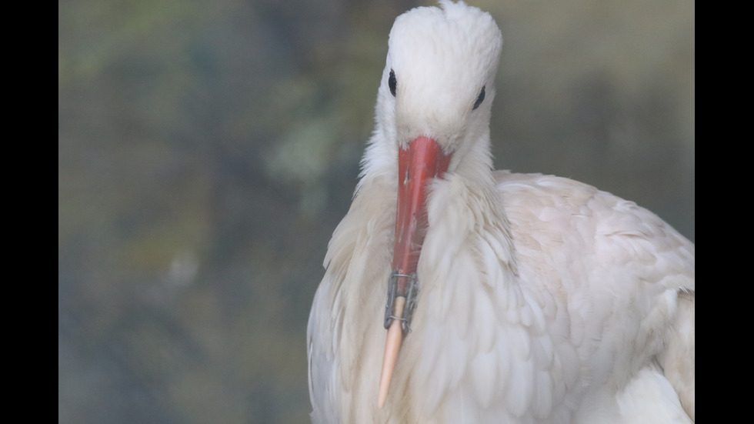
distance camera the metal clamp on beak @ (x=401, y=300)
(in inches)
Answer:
26.7
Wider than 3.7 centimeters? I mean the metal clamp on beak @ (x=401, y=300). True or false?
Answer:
false
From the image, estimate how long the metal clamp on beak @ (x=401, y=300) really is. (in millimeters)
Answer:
37
